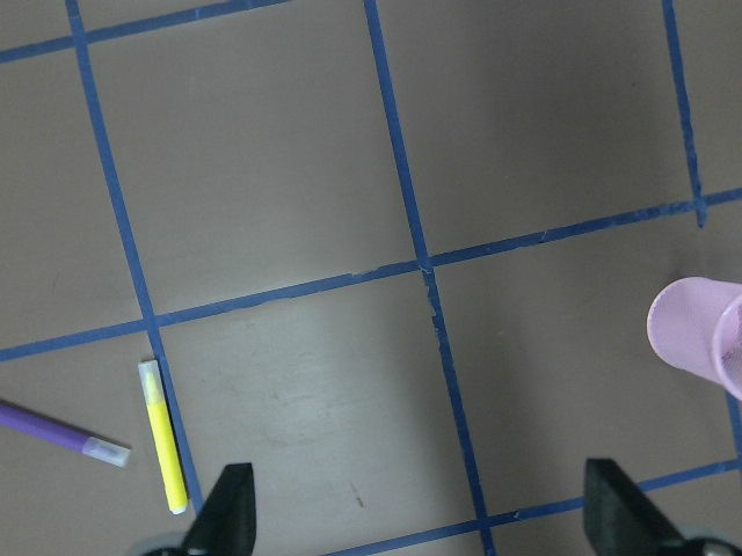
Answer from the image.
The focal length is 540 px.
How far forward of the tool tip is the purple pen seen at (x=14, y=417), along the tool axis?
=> 26.9 centimeters
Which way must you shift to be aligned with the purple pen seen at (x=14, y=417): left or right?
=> left
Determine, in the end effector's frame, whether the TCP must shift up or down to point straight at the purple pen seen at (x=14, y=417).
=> down
